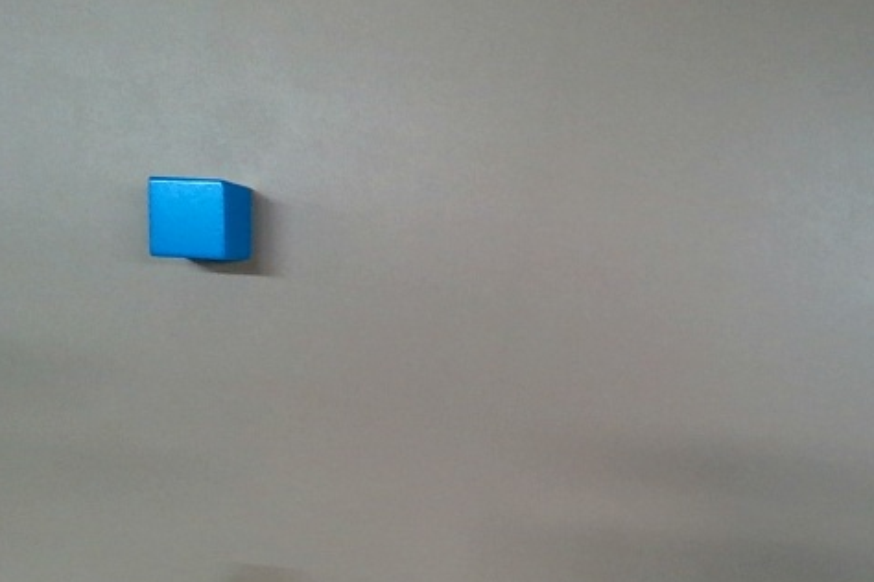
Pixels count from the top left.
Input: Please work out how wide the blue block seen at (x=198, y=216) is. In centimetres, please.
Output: around 6.4 cm
